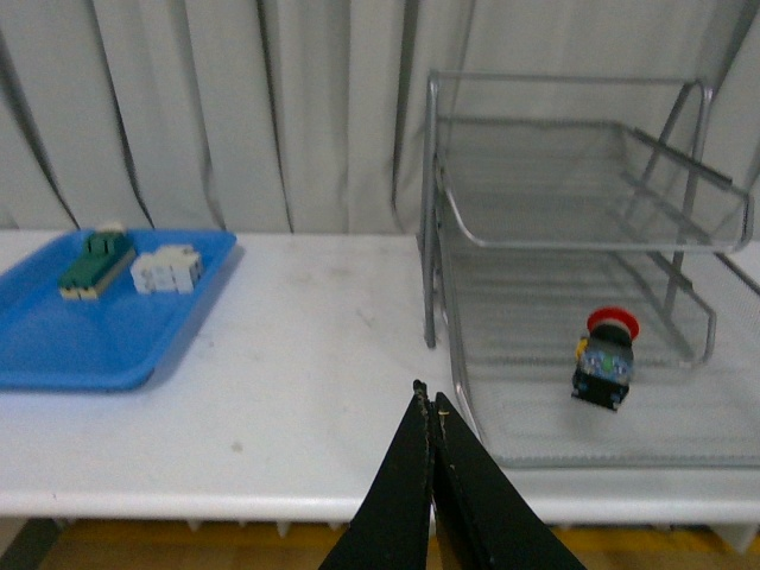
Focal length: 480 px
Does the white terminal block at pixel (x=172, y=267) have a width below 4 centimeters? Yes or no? No.
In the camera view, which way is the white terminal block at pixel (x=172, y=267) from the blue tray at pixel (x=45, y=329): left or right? Right.
